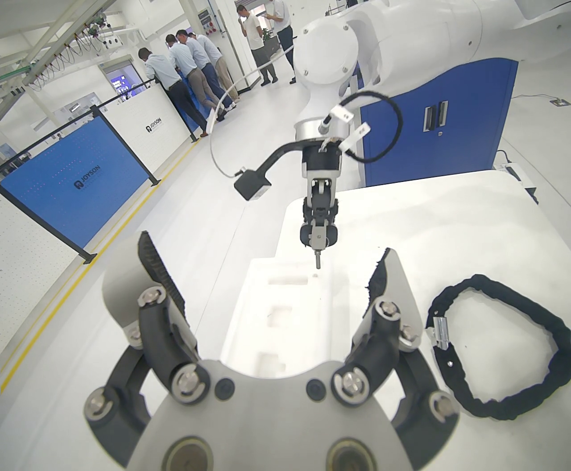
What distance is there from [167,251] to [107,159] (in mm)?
1658

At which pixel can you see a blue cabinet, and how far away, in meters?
(445,119), 0.908 meters

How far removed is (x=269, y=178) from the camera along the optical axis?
211.5cm

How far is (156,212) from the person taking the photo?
252.5 centimetres

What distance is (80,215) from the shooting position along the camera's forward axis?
88.31 inches

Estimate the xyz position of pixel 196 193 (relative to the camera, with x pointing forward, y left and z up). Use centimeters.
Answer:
(247.5, 88.9, 53.1)

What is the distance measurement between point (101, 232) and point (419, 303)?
10.685ft

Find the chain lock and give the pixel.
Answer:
(505,344)

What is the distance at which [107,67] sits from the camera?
4625mm

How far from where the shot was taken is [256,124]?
3.40 m

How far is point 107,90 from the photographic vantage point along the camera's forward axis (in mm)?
4852

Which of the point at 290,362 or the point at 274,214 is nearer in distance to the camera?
the point at 290,362

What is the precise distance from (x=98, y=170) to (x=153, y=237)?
1.18 m

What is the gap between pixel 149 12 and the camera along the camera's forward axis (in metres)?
4.53

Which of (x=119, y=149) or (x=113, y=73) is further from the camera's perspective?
(x=113, y=73)

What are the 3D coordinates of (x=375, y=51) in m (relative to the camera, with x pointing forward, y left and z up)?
(0.236, -0.121, 0.221)

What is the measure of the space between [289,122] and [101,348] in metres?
3.14

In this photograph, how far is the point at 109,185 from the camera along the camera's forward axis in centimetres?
254.3

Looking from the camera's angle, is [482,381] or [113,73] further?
[113,73]
